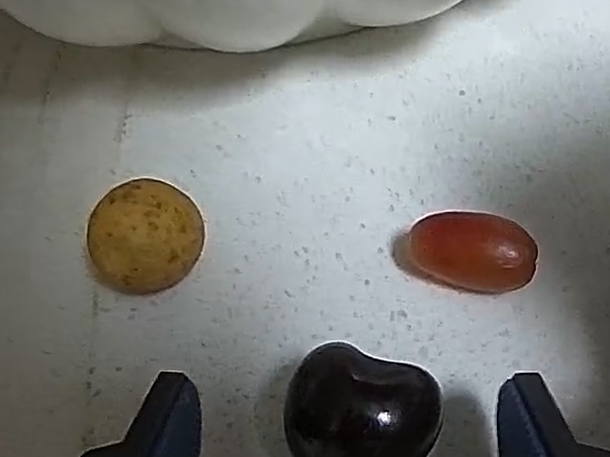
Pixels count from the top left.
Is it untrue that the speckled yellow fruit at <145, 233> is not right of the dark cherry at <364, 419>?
No.
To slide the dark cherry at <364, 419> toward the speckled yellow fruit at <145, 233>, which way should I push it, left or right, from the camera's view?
Left.
